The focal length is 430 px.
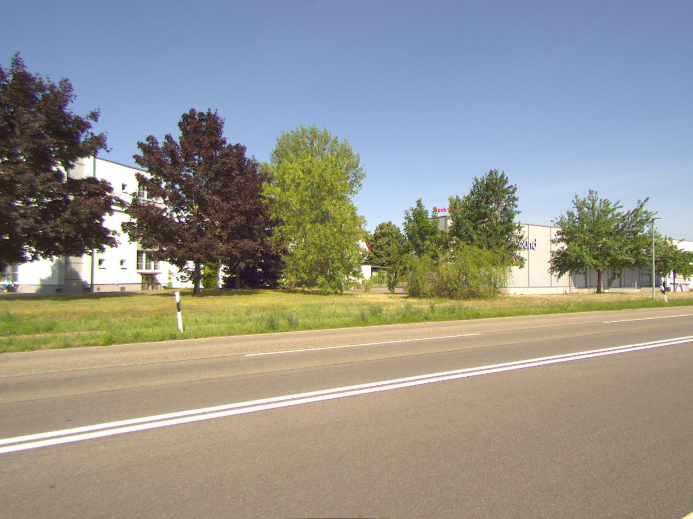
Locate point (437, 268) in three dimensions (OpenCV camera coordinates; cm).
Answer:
(517, 52, 2436)

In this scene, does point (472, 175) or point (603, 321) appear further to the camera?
point (472, 175)

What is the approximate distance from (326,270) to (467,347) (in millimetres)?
20555

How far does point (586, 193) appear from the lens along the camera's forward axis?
37265 millimetres

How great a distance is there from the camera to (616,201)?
123ft

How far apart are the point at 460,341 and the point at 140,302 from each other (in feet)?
45.0

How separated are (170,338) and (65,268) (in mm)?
24111

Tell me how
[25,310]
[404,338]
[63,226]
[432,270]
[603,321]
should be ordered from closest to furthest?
1. [404,338]
2. [603,321]
3. [25,310]
4. [63,226]
5. [432,270]

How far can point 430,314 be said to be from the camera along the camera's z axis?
47.7ft

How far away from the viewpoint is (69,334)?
9.63 m

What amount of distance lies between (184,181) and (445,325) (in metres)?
15.5

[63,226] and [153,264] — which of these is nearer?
[63,226]

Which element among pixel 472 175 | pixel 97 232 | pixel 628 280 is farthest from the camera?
pixel 628 280

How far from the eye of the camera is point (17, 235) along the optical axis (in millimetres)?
18845

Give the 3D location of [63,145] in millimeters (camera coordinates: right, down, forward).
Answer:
(-13362, -5177, 20011)

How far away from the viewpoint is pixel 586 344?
833 cm

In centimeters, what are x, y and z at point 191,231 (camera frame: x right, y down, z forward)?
(-800, -141, 2193)

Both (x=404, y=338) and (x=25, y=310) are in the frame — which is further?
(x=25, y=310)

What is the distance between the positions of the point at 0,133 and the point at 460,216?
2522cm

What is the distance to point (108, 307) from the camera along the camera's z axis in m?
16.0

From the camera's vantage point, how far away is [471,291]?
23.8 metres

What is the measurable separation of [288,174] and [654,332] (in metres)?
21.0

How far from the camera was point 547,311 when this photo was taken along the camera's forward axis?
54.5ft
